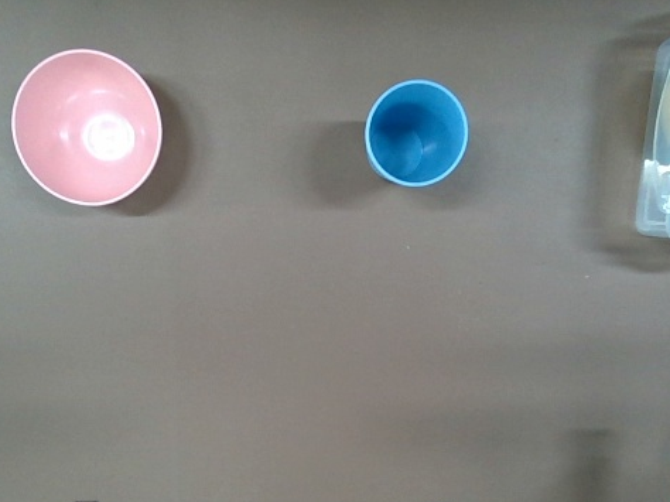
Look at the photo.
Which vertical edge of the frame is the closest one to the pink bowl seen at <86, 115>, left or right?
A. left B. right

A

If the photo were mistakenly rotated 180 degrees and then flipped left-to-right, which side of centre would the pink bowl seen at <86, 115> be on, left or right?
A. left B. right

A

